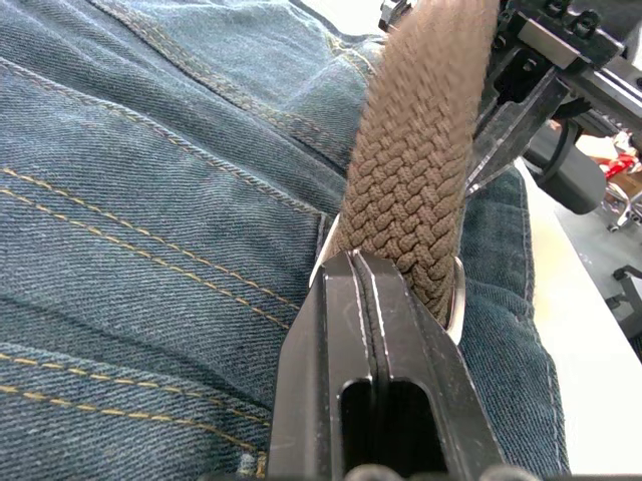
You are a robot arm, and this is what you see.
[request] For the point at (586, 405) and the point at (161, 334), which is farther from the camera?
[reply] the point at (586, 405)
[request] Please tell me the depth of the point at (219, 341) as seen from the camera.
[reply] 0.090 m
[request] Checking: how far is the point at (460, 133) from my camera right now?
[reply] 0.094 m
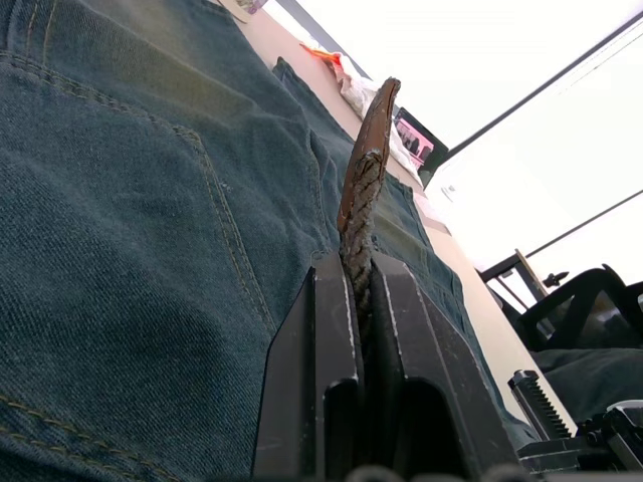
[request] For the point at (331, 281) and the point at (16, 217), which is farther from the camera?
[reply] the point at (16, 217)
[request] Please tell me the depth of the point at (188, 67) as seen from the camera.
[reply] 0.269 m
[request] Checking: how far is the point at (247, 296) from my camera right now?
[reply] 0.178 m
